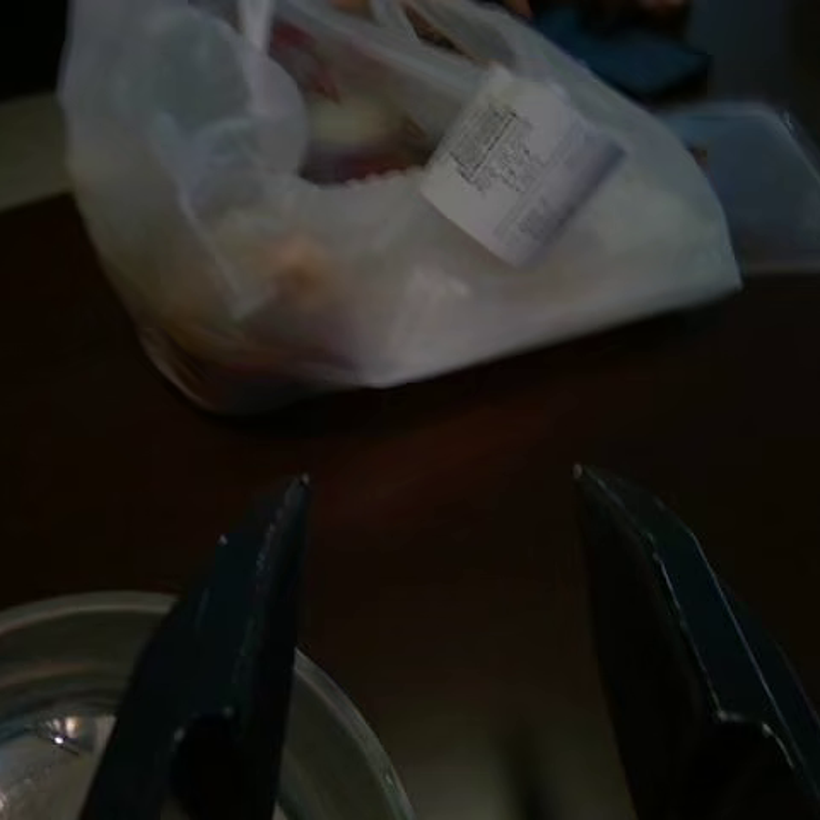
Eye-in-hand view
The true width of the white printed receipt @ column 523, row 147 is 2.2 inches.
